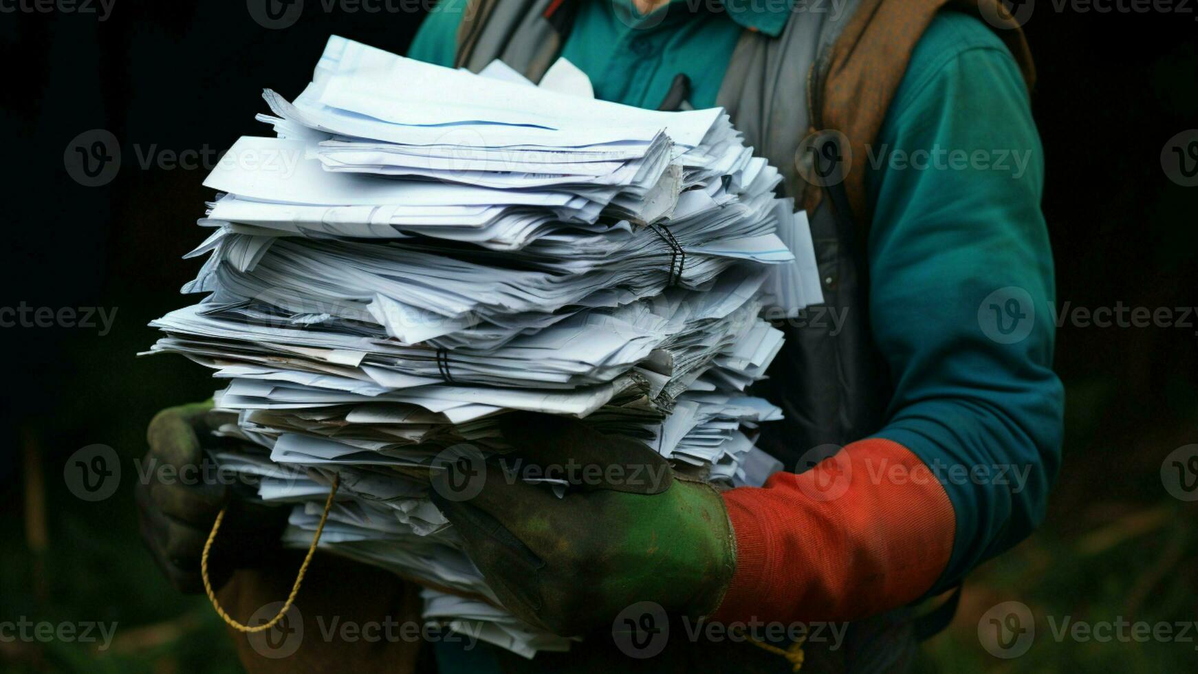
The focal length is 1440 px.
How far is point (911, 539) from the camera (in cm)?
89.7
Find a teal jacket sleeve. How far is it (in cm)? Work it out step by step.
Pixel: (967, 285)
Opposite edges: (948, 17), (986, 558)
Apparent size = √((986 - 948)² + (558 - 17)²) = 542 px
Real size ≈ 35.0 cm
Distance = focal length · real size / apparent size = 1440 · 35.0 / 542 = 93.0 cm
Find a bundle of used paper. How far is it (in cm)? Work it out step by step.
Pixel: (482, 296)
Opposite edges: (156, 344), (807, 248)
Apparent size = √((807 - 156)² + (344 - 248)²) = 658 px
Real size ≈ 36.0 cm
Distance = focal length · real size / apparent size = 1440 · 36.0 / 658 = 78.8 cm
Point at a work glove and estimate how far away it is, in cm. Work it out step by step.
Pixel: (589, 528)
Opposite edges: (434, 490), (733, 564)
Apparent size = √((733 - 434)² + (564 - 490)²) = 308 px
Real size ≈ 17.4 cm
Distance = focal length · real size / apparent size = 1440 · 17.4 / 308 = 81.4 cm
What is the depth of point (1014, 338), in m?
0.919
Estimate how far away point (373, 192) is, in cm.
76.3
